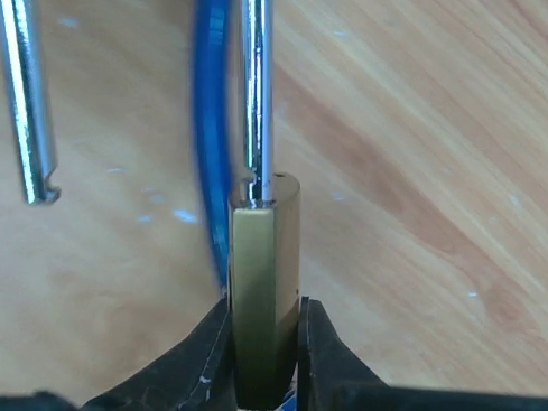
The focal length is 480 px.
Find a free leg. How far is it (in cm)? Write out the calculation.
Location: (24, 100)
Edges: (9, 97), (46, 92)
Apparent size = √((46 − 9)² + (97 − 92)²) = 37 px
Real size ≈ 1.1 cm
Depth = focal length × real size / apparent size = 480 × 1.1 / 37 = 14.3 cm
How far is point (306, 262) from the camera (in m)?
0.174
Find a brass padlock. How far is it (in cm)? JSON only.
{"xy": [265, 268], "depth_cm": 10.8}
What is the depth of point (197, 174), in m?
0.162
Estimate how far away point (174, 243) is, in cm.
16.3
